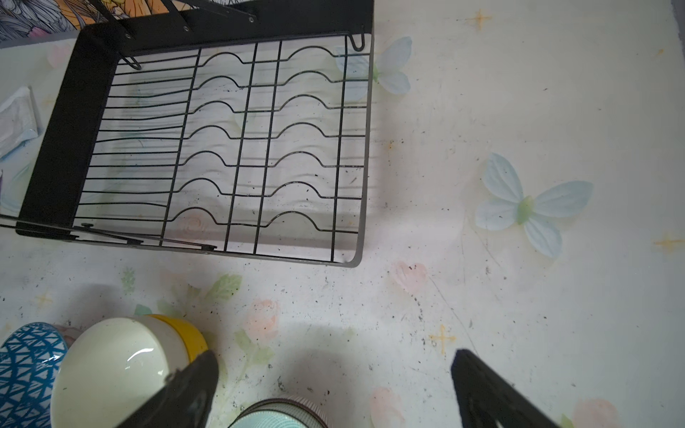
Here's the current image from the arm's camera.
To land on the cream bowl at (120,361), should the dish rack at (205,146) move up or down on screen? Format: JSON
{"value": "down"}
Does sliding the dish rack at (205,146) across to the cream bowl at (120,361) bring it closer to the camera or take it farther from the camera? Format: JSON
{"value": "closer"}
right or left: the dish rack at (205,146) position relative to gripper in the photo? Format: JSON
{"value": "left"}
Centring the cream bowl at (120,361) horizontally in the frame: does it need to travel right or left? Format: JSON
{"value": "right"}
